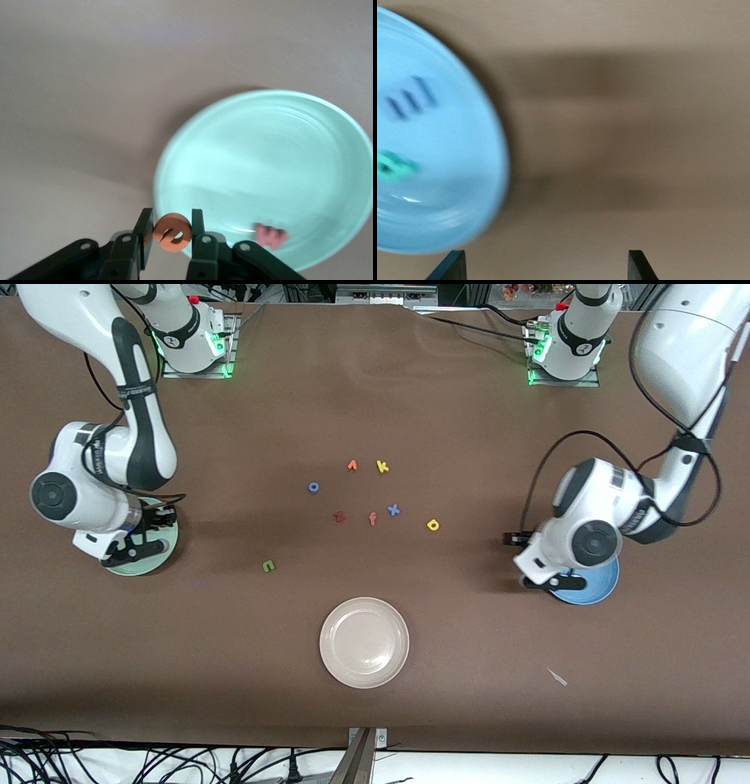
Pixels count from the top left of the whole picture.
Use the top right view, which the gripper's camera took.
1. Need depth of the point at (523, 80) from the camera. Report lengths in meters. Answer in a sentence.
I'd estimate 0.199 m.
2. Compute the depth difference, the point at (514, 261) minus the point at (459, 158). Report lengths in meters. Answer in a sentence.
The point at (514, 261) sits 0.044 m further back.
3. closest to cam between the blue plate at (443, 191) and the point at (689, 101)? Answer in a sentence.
The point at (689, 101) is in front.
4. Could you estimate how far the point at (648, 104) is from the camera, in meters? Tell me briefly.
0.200 m from the camera.
